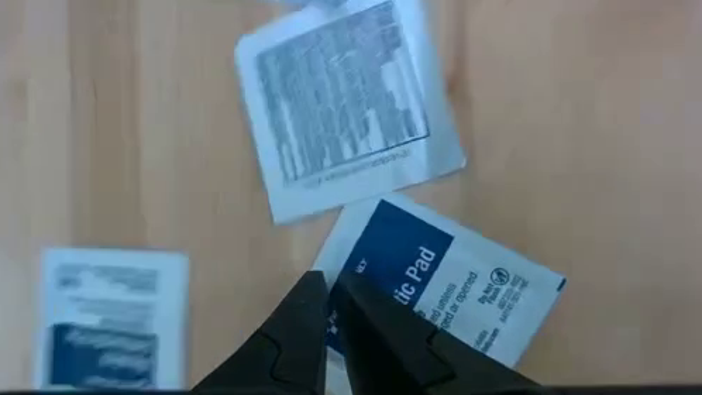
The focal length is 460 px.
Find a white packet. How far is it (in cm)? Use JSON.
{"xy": [485, 292], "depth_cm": 9.7}
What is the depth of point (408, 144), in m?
0.10
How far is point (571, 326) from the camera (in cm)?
9.2
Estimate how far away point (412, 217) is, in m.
0.10
